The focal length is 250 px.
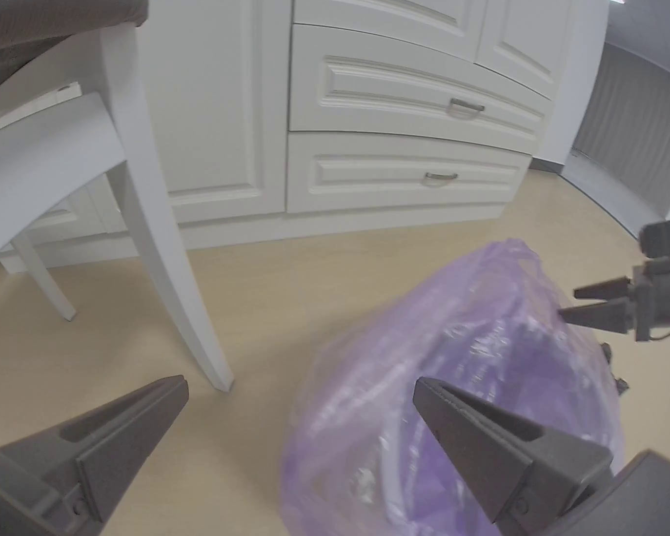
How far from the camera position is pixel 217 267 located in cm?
50.7

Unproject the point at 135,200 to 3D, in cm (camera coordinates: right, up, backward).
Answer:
(-11.3, 3.8, -11.4)

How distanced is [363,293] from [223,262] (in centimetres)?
30.9

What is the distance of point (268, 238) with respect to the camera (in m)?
0.582

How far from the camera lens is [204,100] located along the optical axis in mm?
321

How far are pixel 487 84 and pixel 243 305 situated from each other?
71.5 centimetres

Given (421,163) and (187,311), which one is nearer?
(187,311)

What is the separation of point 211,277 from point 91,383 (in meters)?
0.304

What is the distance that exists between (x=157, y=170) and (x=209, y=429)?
0.338 metres

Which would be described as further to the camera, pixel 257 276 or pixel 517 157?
pixel 517 157

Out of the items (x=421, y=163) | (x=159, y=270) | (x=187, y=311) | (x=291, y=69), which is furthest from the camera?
(x=421, y=163)

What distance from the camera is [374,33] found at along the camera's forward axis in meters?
0.330

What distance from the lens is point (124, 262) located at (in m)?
0.460

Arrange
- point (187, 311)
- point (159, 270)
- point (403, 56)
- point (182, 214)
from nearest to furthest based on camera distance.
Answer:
1. point (159, 270)
2. point (187, 311)
3. point (403, 56)
4. point (182, 214)

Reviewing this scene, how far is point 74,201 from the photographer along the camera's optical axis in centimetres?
32.4

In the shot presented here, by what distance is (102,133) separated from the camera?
0.078 metres

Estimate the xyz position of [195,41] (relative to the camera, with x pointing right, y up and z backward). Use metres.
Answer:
(-0.193, 0.336, -0.251)

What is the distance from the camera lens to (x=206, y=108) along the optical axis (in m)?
0.330

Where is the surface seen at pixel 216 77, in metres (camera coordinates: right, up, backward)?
(-0.175, 0.298, -0.303)

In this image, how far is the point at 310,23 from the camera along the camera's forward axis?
292mm

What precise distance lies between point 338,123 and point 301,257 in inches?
11.57

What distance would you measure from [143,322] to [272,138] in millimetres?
414

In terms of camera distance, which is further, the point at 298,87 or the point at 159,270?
the point at 298,87
